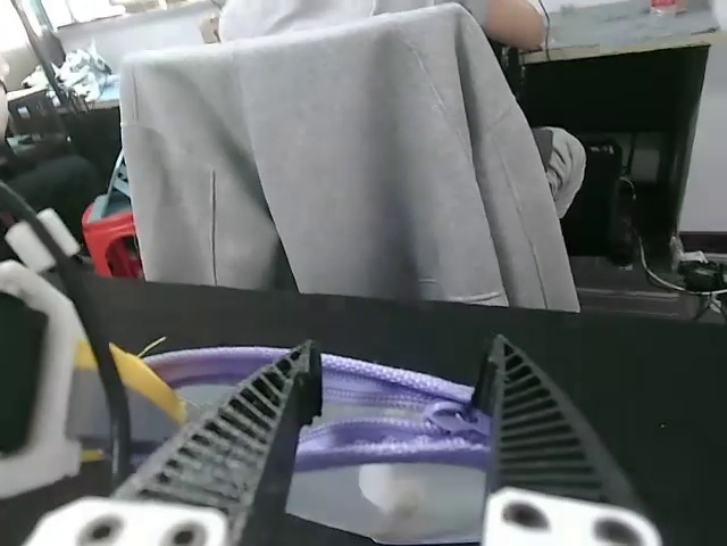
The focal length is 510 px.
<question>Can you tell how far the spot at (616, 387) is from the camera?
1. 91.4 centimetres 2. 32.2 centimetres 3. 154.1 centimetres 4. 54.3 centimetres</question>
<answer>2</answer>
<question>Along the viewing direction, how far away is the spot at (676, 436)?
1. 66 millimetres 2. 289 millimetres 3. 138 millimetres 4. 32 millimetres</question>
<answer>2</answer>
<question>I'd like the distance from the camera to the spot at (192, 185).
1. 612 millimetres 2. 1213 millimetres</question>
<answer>1</answer>
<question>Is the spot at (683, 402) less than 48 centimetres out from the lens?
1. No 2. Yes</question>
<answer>2</answer>
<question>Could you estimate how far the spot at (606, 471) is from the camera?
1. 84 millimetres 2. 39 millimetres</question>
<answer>1</answer>
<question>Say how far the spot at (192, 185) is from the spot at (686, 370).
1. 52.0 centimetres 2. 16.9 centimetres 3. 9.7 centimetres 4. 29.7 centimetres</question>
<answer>1</answer>
